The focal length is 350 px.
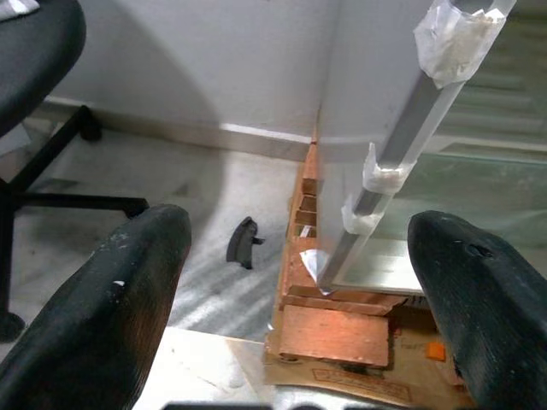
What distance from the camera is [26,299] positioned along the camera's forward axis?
0.756m

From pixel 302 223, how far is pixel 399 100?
603mm

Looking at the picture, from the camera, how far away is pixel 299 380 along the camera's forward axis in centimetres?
63.2

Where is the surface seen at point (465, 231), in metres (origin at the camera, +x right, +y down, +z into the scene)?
(0.045, 0.006, 0.080)

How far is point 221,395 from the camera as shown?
0.662 metres

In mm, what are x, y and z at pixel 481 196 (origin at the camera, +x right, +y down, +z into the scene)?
(275, -13, 454)

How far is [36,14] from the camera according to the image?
46.1cm

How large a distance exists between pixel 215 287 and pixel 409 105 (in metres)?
0.644

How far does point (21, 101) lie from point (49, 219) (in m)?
0.485

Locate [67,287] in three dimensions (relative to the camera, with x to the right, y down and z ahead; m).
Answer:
(-0.037, 0.014, 0.061)

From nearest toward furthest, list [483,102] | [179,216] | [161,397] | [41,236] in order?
[179,216] → [483,102] → [161,397] → [41,236]

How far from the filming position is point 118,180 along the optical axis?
2.910 feet

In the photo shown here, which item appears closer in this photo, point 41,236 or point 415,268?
point 415,268

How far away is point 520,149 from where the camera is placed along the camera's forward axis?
14.24 inches

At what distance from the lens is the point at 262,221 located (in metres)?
0.859

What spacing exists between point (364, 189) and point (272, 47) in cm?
50.1

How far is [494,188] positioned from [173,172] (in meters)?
0.724

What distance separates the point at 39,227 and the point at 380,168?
857 millimetres

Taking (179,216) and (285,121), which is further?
(285,121)

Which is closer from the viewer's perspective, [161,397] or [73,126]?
[161,397]

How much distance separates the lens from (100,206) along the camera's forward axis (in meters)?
0.782

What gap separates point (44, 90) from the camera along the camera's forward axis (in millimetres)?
467

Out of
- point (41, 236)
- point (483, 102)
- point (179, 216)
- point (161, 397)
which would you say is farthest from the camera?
point (41, 236)
